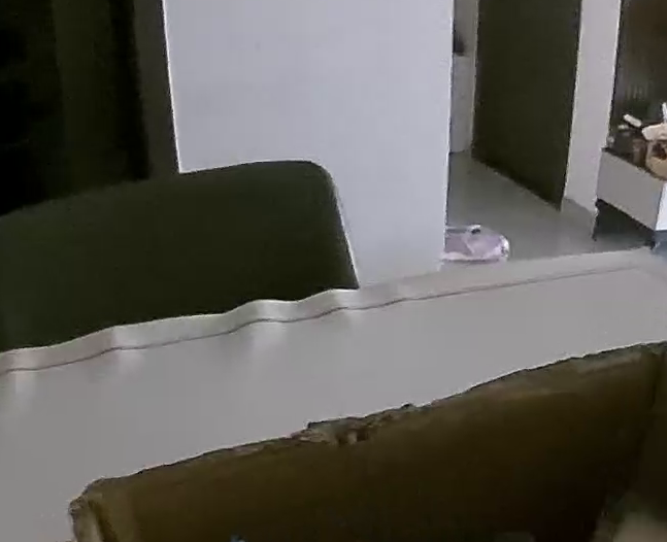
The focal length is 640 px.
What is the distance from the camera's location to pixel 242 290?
0.593 m

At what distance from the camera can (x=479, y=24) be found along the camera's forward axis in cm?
329.9

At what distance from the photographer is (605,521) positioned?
0.863ft

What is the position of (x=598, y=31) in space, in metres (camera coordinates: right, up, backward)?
(1.062, 1.038, -2.346)

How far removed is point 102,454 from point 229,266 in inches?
9.31

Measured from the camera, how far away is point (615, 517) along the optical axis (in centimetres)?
26.2

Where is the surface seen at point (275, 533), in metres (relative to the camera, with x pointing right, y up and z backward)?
(-0.020, -0.085, -0.195)

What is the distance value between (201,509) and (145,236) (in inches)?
16.79

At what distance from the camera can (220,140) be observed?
1.262 metres

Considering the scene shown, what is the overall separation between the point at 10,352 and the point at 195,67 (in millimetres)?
810

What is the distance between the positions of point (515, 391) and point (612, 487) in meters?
0.096

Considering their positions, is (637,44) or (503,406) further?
(637,44)

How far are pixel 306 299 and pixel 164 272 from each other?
13.5cm

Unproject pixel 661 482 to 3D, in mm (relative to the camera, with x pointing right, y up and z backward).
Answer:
(144, -88, -240)

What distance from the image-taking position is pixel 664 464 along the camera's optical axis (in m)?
0.238

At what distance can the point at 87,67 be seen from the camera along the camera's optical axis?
4.160 ft

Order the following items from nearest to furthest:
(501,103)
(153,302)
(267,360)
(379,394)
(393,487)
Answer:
1. (393,487)
2. (379,394)
3. (267,360)
4. (153,302)
5. (501,103)

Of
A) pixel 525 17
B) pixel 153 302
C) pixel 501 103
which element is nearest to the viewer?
pixel 153 302

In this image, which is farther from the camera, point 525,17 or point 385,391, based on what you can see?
point 525,17

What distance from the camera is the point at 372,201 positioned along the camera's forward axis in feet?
4.670

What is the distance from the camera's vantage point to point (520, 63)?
300.1cm

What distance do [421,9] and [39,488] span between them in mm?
1192
